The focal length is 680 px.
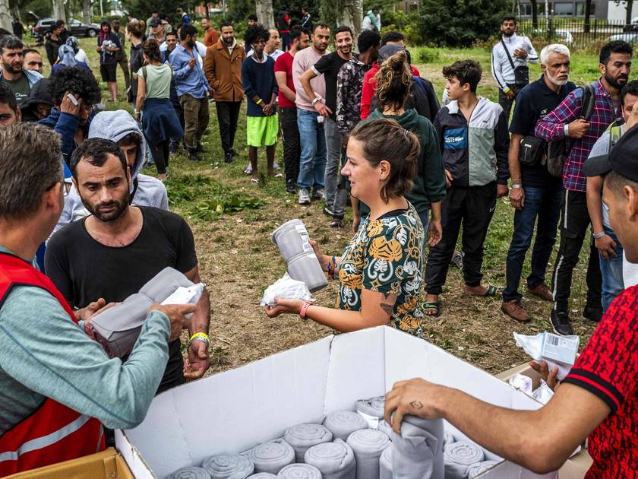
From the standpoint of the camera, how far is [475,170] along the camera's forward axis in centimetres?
549

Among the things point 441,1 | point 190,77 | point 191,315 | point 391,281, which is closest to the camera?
point 191,315

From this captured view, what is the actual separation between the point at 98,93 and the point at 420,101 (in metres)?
2.76

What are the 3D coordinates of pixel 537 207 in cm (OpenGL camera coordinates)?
(180, 26, -560)

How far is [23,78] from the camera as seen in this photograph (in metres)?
7.41

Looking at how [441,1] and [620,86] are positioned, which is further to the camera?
[441,1]

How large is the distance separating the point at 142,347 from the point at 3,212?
55 cm

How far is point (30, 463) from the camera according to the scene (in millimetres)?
1943

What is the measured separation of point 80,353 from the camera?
1.78 metres

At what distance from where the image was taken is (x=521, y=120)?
17.8 feet

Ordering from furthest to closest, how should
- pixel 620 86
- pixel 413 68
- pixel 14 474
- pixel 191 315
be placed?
pixel 413 68, pixel 620 86, pixel 191 315, pixel 14 474

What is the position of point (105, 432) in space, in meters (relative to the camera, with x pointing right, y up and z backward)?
(-0.74, -0.66, -2.34)

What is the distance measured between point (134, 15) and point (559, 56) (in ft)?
137

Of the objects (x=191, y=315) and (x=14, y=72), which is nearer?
(x=191, y=315)

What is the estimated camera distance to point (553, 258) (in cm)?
687

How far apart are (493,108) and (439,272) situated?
4.67 ft

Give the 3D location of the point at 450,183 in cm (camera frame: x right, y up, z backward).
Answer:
(107, 46, -556)

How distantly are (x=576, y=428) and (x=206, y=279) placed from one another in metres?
5.41

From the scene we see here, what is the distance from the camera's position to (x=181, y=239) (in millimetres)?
3194

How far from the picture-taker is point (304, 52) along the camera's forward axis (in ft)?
27.6

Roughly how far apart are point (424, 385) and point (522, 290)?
4.63m

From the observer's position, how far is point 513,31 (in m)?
12.2

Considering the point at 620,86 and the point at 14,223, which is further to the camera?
the point at 620,86
